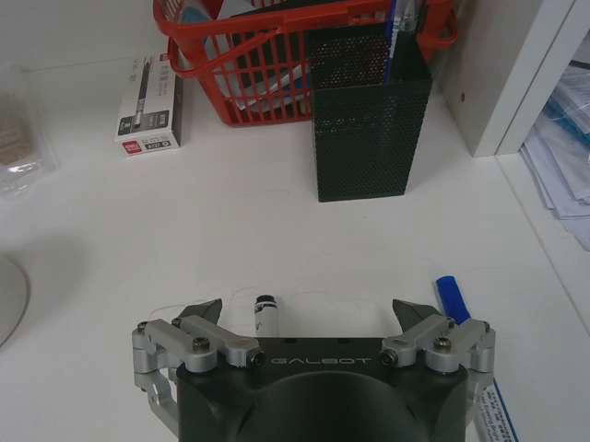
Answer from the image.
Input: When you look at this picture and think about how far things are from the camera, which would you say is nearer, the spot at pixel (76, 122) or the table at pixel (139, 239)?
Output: the table at pixel (139, 239)
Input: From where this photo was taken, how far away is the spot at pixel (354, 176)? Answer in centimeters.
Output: 24.6 centimetres
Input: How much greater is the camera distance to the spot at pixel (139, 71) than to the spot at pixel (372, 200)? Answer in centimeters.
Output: 9.0 centimetres
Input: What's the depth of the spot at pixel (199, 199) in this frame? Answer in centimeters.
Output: 29.4 centimetres
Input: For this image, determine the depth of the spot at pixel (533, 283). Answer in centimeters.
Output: 21.8 centimetres
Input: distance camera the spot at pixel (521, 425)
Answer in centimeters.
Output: 17.9 centimetres
